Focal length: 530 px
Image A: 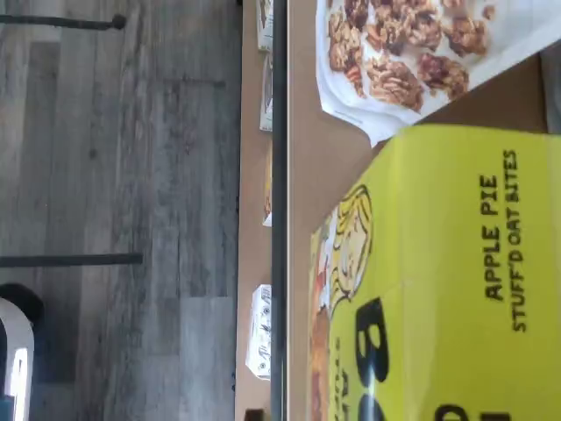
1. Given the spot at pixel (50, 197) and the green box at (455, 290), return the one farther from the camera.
spot at pixel (50, 197)
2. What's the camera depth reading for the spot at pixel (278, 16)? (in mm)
332
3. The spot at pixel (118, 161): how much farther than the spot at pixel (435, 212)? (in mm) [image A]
879
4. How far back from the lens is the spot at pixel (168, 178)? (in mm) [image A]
1005
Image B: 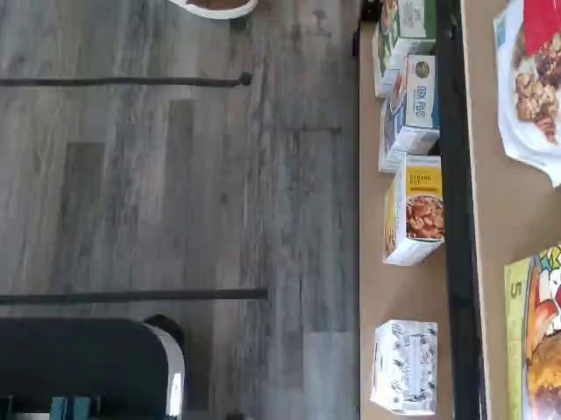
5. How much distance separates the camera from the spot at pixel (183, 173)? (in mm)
1090
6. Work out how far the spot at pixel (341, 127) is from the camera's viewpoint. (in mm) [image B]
1096
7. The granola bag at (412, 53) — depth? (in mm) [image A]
212
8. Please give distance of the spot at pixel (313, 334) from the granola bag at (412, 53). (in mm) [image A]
129
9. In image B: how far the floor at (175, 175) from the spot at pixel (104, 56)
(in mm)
324
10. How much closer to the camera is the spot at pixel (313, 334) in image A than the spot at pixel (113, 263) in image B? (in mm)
809
